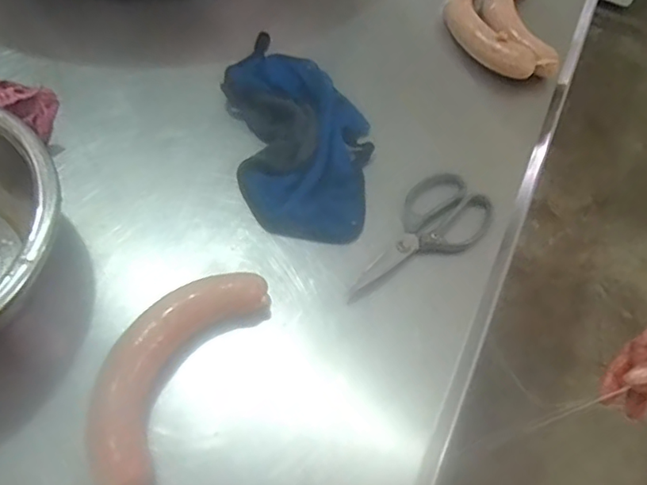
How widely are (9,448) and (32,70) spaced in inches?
21.03

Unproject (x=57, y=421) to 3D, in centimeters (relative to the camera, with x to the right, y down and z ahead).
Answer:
(-23.3, 15.8, 48.3)

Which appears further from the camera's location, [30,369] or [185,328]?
[30,369]

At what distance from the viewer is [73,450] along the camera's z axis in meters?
0.47

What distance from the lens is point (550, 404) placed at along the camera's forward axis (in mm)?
1338

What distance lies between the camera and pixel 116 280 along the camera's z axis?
0.55m

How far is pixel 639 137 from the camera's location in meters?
1.84

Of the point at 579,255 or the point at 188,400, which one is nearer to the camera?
the point at 188,400

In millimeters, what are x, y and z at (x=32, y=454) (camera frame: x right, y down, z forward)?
(-248, 181, 469)

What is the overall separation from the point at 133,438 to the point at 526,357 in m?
1.16

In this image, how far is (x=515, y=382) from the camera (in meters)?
1.36

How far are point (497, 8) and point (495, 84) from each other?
0.346 ft

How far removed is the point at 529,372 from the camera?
1.38m

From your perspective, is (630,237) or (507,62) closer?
(507,62)

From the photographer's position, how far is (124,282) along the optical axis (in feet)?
1.82

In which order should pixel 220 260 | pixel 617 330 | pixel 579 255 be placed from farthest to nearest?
pixel 579 255
pixel 617 330
pixel 220 260

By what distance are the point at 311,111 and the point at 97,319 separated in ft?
1.06

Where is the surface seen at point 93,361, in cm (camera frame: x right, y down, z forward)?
(-21.4, 11.1, 51.1)

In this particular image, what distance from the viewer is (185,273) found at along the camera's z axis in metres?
0.57

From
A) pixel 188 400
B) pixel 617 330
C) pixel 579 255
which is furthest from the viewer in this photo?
pixel 579 255

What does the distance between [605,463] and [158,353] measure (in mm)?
1195

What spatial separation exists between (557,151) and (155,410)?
1.64 meters

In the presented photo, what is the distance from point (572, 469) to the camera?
1.27 m
